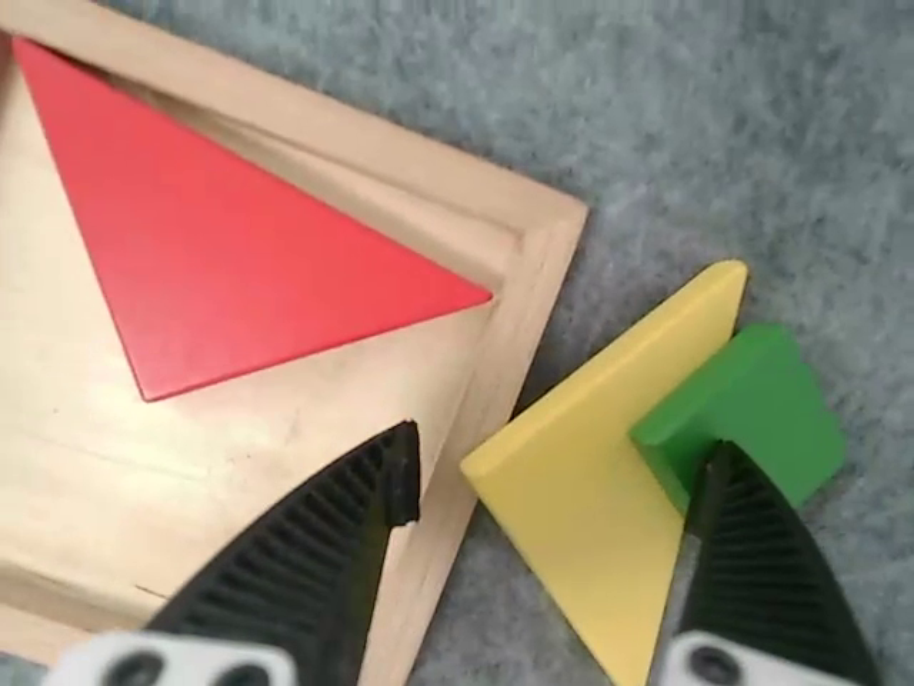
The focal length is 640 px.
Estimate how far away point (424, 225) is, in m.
0.127
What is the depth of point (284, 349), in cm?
12.3
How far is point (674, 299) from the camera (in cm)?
12.7
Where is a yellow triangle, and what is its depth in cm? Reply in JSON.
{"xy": [563, 479], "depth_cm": 12.3}
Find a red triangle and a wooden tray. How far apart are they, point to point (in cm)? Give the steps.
Red triangle: at (230, 272), depth ≈ 12.1 cm
Wooden tray: at (124, 489), depth ≈ 13.1 cm
Difference across the image ≈ 5.0 cm
Depth difference = 13.1 - 12.1 = 1.0 cm
Distance = √(difference across the image² + depth difference²) = √(5.0² + 1.0²) = 5.1 cm
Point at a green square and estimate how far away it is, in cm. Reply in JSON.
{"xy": [753, 396], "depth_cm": 12.3}
